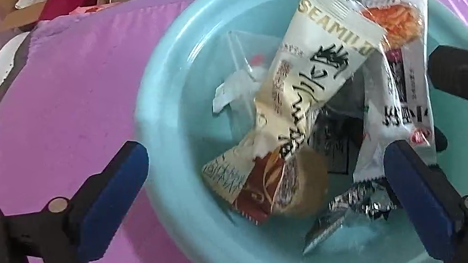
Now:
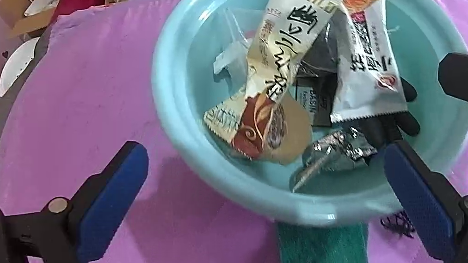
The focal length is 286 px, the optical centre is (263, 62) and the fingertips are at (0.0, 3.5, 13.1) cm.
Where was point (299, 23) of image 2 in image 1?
[325, 66]
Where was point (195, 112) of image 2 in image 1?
[189, 157]
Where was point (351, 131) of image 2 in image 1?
[372, 186]
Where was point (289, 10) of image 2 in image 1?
[313, 50]
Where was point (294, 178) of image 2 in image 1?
[304, 240]
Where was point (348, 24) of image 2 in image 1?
[384, 67]
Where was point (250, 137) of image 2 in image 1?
[257, 200]
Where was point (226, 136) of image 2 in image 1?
[228, 195]
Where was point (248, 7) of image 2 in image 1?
[256, 31]
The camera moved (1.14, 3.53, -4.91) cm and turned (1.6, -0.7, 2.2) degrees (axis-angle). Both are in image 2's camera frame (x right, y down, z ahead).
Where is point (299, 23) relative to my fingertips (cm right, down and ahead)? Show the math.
Same point in image 1: (325, 66)
Lens distortion: small
Without the rotation = (325, 66) rotated by (-1.6, 0.7, -2.2) degrees = (329, 72)
Parallax in y = 72 - 23 = 49 px
Pixels from centre = 72 - 62 = 10 px
Depth = (focal length * move down - pixels from centre * move ahead) / parallax = (286 * 3.53 - 10 * (-4.91)) / 49 = (1009.58 - (-49.1)) / 49 = 1058.68 / 49 = 21.6 cm
Right of the camera = (x - centre x) * depth / focal length = (299 - 263) * 21.6 / 286 = 2.7 cm
Down from the camera = (y - centre y) * depth / focal length = (23 - 62) * 21.6 / 286 = -2.9 cm
Offset = (right, down, depth) - fingertips = (2.7, -2.9, 21.6) - (0.0, 3.5, 13.1) = (2.7, -6.4, 8.5) cm
If I closed now, would that point be between the fingertips? no
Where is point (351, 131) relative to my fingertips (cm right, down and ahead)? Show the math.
Same point in image 1: (372, 186)
Lens distortion: too large to triangulate
Depth by eye ≈ 22.8 cm
Right of the camera ≈ 7.4 cm
Down from the camera ≈ 5.9 cm
Offset = (right, down, depth) - fingertips = (7.4, 5.9, 22.8) - (0.0, 3.5, 13.1) = (7.4, 2.4, 9.7) cm
If I closed now, would that point be between the fingertips? no
